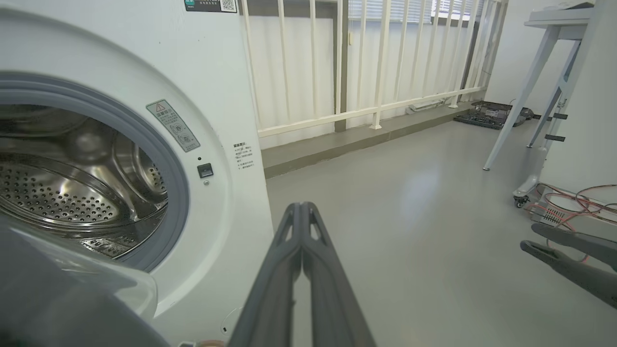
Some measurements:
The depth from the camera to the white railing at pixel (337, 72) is 149.4 centimetres.
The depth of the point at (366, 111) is 169.8 centimetres.
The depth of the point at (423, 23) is 162.7 centimetres.
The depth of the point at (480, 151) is 152.4 centimetres.
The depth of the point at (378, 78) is 161.5 centimetres.
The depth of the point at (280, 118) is 142.5 centimetres.
